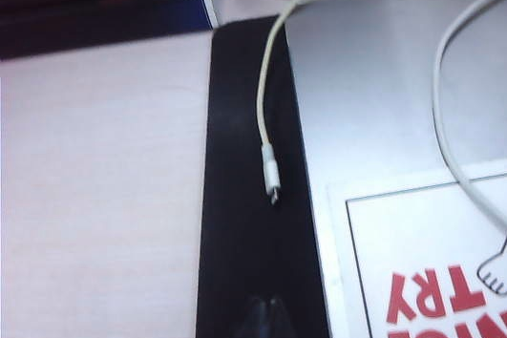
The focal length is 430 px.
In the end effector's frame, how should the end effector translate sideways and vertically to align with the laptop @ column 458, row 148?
Aligning the claw with the laptop @ column 458, row 148 in the gripper's own frame takes 0.074 m to the right and 0.026 m down.

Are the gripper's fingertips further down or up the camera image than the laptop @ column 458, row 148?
The gripper's fingertips are further down in the camera image.

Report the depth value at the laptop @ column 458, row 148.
Seen from the camera, the laptop @ column 458, row 148 lies at a depth of 0.198 m.

